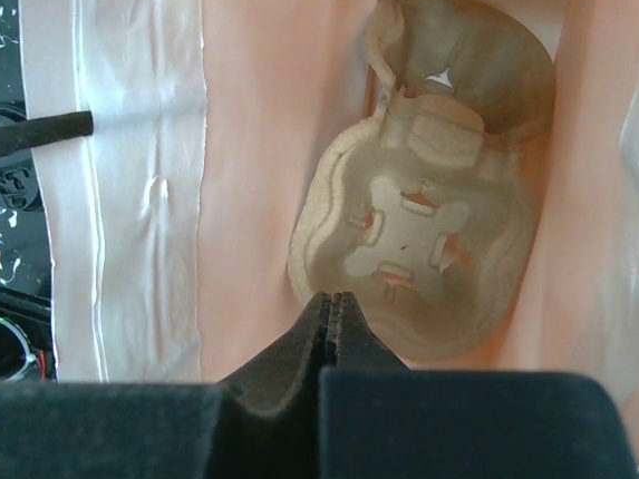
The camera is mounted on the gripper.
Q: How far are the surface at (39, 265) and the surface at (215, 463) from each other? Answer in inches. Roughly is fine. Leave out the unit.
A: 20
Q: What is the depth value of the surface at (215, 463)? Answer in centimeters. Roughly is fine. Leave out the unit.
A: 4
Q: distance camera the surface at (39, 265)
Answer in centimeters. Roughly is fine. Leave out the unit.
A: 47
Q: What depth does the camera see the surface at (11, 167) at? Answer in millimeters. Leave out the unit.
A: 415
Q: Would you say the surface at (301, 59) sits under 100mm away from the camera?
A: No
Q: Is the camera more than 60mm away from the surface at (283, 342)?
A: Yes
